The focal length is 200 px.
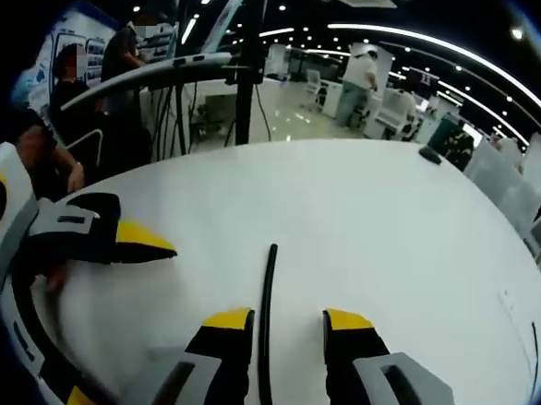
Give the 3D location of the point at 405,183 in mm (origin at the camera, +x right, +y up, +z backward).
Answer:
(248, 40, -298)

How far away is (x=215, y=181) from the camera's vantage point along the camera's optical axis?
22.9cm

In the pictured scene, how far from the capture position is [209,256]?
150 mm

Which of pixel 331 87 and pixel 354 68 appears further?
pixel 331 87

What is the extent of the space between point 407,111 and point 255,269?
3.131 m

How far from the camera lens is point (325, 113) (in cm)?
397.0

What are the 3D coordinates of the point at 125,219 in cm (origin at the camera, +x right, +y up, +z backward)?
(-15.6, -1.5, -16.7)

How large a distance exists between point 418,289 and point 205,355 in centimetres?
18.9

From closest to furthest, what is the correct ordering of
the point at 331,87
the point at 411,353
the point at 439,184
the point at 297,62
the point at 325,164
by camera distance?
the point at 411,353
the point at 325,164
the point at 439,184
the point at 331,87
the point at 297,62

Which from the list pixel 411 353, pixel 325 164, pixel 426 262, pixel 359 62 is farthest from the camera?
pixel 359 62

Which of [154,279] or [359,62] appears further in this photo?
[359,62]

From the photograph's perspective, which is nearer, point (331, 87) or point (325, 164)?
point (325, 164)

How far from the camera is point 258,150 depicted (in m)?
0.303

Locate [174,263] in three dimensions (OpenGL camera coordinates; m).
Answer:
(-0.078, -0.048, -0.140)

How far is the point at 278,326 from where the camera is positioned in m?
0.112

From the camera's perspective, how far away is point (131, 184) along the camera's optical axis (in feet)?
0.690

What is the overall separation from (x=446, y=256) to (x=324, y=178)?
204 millimetres

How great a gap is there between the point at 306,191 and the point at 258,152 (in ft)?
0.364

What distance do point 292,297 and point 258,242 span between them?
57 mm

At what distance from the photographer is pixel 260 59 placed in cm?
34.1

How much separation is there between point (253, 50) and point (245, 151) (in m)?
0.245

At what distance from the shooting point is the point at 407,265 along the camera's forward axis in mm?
158

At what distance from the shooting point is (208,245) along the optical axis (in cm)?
15.8
